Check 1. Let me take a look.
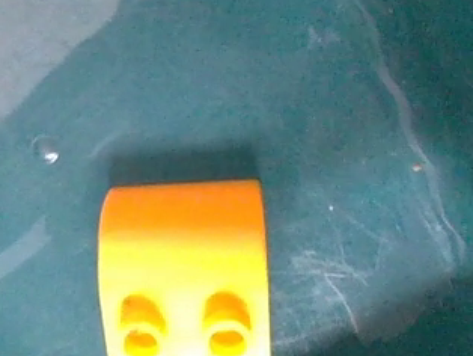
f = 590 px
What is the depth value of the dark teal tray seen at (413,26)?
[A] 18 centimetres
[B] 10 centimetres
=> B
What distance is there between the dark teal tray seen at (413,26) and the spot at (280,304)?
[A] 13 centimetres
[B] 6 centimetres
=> B
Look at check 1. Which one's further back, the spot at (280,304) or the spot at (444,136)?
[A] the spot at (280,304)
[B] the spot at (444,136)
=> A
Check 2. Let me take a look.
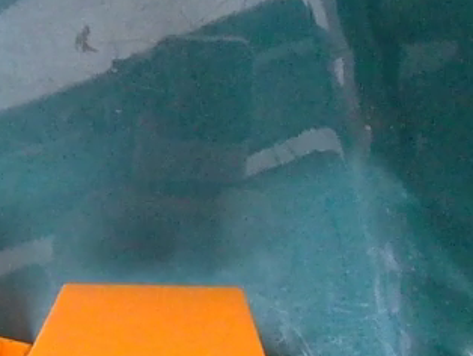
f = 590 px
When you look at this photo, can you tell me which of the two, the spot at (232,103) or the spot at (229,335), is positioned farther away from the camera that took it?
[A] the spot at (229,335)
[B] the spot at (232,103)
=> B
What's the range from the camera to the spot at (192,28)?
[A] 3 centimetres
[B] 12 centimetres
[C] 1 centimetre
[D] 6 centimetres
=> B
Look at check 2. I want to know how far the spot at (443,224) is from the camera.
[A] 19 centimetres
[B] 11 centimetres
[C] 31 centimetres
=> B
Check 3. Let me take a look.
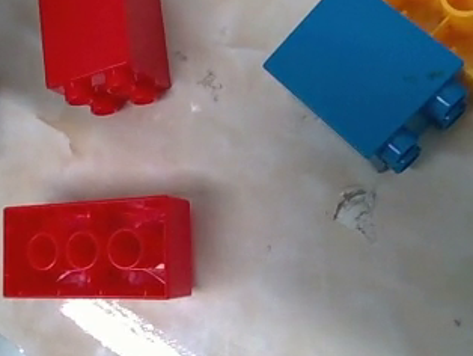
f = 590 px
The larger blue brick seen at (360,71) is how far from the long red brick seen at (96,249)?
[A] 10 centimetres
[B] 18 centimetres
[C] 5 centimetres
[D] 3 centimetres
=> A
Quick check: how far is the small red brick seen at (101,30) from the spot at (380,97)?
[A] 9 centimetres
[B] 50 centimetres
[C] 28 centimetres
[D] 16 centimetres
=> A
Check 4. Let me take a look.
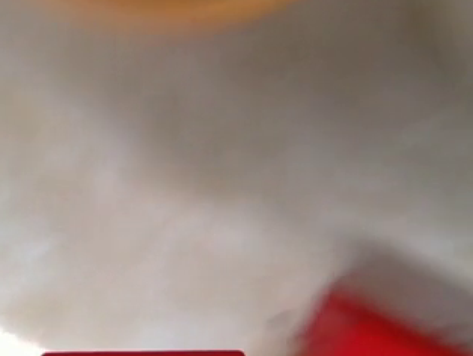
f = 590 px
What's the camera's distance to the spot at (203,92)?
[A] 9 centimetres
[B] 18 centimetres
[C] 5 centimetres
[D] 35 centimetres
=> B
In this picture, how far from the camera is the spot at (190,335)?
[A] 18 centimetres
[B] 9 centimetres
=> A
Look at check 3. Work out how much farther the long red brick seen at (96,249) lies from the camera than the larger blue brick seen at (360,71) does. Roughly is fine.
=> 3 centimetres
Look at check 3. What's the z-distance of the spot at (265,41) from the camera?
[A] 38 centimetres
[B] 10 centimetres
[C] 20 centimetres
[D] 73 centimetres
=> C
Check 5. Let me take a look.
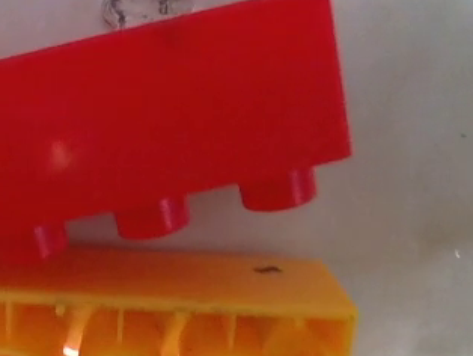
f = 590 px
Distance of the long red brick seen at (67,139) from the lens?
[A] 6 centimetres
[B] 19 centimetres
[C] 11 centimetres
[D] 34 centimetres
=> A
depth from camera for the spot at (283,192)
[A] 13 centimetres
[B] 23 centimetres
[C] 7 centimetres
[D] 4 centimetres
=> C
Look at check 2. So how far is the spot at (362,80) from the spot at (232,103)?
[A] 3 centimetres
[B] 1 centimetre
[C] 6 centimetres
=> A
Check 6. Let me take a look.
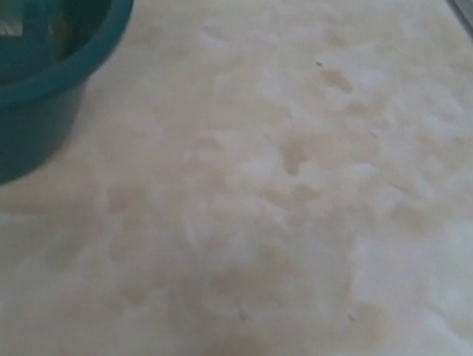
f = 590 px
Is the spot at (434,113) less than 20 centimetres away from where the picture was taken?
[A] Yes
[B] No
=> B
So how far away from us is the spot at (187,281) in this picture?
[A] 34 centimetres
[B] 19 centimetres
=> B
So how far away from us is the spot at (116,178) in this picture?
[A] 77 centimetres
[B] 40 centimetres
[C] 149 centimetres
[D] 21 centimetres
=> D
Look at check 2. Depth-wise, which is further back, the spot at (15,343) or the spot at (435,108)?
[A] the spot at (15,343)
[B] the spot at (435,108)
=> A
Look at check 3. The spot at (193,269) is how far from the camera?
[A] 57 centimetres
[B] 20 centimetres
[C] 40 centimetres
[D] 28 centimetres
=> B
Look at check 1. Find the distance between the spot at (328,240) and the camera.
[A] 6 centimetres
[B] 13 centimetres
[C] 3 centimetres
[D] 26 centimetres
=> B
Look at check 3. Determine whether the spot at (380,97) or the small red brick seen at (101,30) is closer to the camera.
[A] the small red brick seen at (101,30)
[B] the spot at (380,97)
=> B
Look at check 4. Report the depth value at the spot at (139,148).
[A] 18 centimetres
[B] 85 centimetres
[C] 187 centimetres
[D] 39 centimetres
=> A
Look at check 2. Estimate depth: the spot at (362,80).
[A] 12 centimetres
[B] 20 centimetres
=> A
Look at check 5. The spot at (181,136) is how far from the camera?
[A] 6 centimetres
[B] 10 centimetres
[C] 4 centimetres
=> A
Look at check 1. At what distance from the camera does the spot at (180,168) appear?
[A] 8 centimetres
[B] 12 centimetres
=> B
